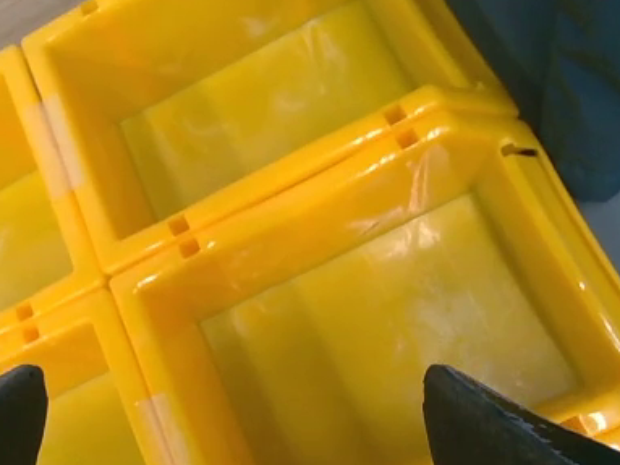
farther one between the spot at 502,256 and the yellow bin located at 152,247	The spot at 502,256.
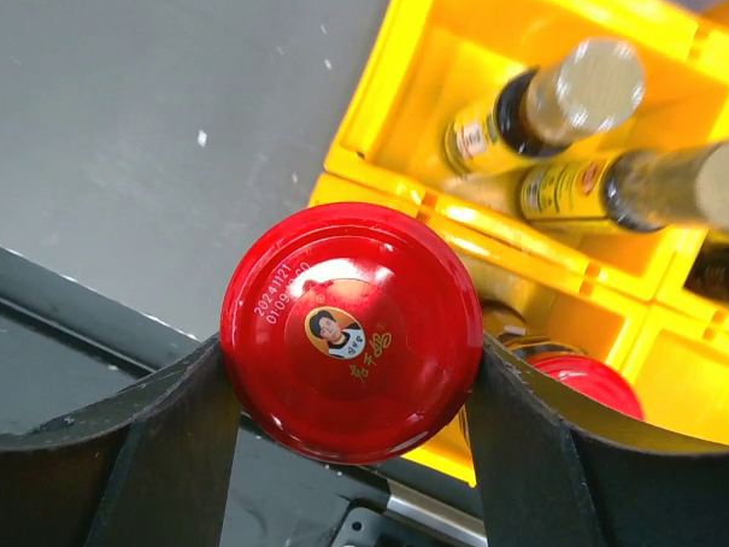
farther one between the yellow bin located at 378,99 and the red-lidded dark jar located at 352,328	The yellow bin.
